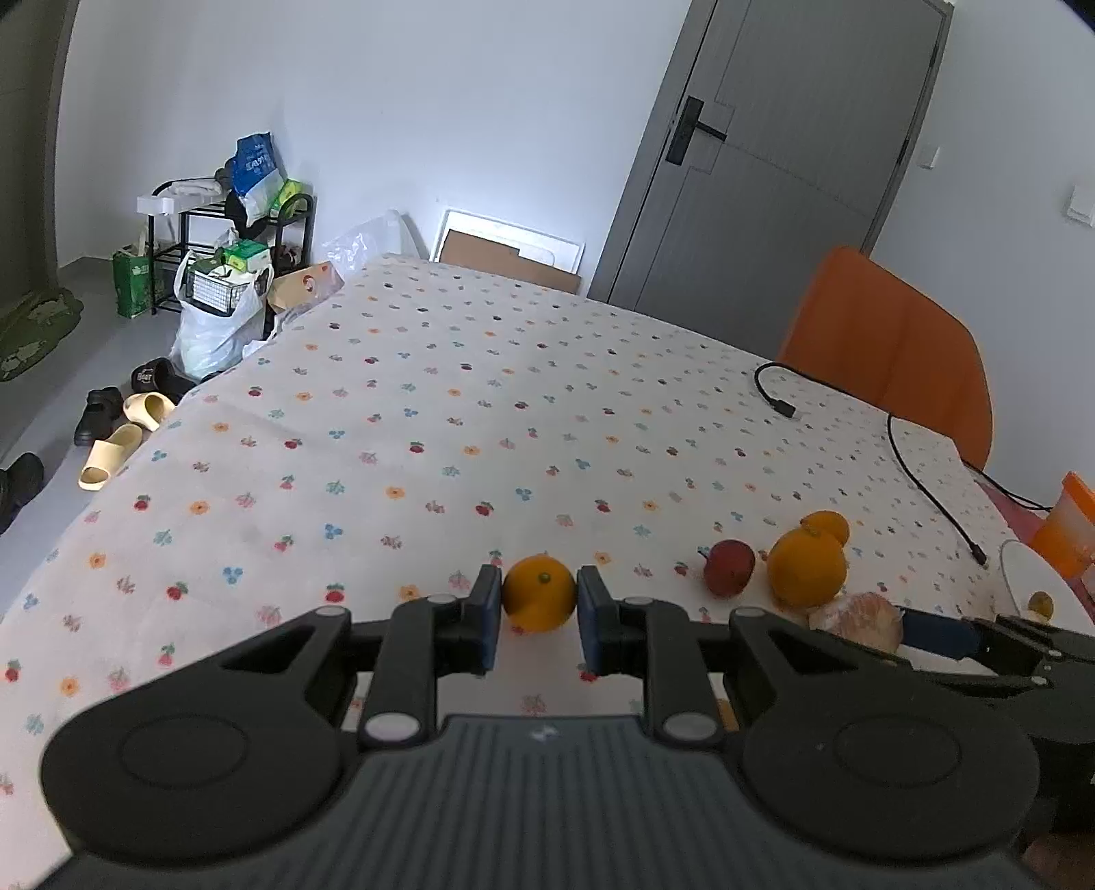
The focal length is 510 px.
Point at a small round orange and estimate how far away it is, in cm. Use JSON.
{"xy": [538, 591], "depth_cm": 13.6}
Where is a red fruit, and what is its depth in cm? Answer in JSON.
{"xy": [731, 561], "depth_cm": 20.1}
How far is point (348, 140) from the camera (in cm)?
134.9
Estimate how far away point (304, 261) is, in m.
1.581
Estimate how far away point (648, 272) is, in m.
1.571
